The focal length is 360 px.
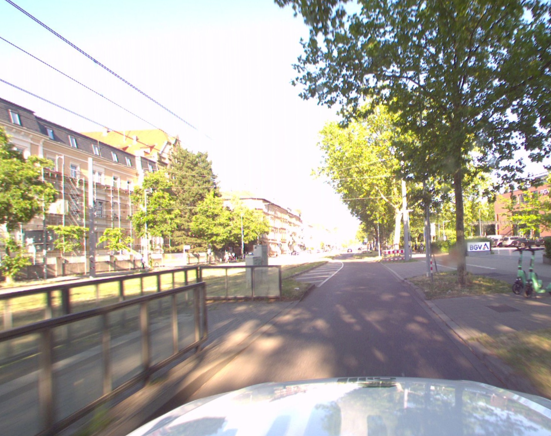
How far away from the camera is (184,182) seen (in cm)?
6848

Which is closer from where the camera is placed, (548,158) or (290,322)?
(290,322)

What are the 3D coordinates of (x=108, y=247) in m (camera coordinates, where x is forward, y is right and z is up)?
(50.56, -19.40, -3.74)

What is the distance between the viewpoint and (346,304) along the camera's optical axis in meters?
8.64

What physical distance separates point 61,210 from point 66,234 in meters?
7.70

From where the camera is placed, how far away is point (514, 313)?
19.8 ft

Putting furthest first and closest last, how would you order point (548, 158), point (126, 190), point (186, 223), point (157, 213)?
point (186, 223)
point (126, 190)
point (157, 213)
point (548, 158)

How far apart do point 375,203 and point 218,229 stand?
25.6 m

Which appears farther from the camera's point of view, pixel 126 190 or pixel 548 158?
pixel 126 190

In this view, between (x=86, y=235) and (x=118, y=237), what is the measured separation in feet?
17.3

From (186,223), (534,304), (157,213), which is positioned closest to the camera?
(534,304)

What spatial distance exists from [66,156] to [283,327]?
5388 cm

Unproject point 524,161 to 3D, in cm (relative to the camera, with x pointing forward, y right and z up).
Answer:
(1023, 789, 183)

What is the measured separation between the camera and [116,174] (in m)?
62.5

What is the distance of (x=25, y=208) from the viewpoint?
27986mm

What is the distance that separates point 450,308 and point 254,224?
7589 cm

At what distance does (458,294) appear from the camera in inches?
342

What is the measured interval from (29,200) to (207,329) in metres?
27.8

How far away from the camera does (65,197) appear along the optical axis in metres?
52.9

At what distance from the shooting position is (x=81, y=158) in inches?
2199

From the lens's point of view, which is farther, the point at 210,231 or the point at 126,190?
the point at 126,190

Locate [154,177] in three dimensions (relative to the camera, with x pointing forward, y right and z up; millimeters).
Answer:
(44282, -12390, 4193)

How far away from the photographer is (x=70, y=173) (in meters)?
54.2
